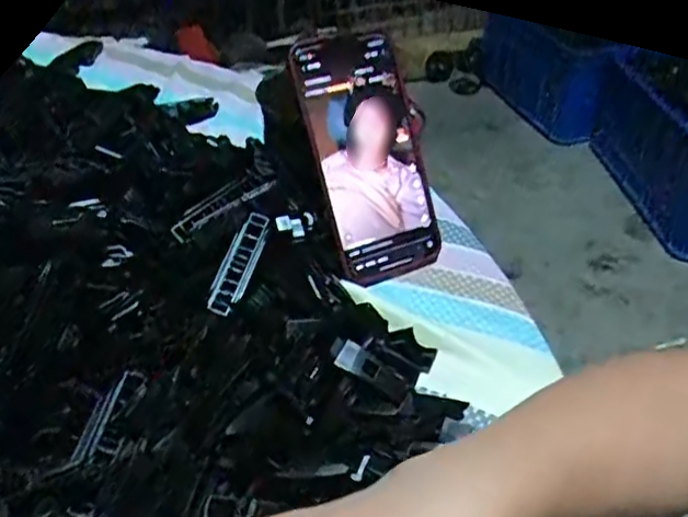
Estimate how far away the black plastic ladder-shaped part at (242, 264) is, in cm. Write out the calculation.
Edge pixels: (262, 214), (216, 314)
Real size across the line of sight ≈ 6.8 cm
Size in the image = sqrt((262 - 216)^2 + (314 - 214)^2) = 110 px
Focal length ≈ 660 px
Distance = focal length * real size / size in the image = 660 * 6.8 / 110 = 40.8 cm
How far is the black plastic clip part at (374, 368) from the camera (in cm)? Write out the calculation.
Edge pixels: (331, 346), (407, 393)
Real size across the line of sight ≈ 4.8 cm
Size in the image = sqrt((407 - 331)^2 + (393 - 346)^2) = 89 px
Distance = focal length * real size / size in the image = 660 * 4.8 / 89 = 35.6 cm
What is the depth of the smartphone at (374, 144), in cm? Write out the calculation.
Edge pixels: (339, 34), (400, 276)
Real size across the line of sight ≈ 16.5 cm
Size in the image = sqrt((400 - 339)^2 + (276 - 34)^2) = 250 px
Distance = focal length * real size / size in the image = 660 * 16.5 / 250 = 43.6 cm
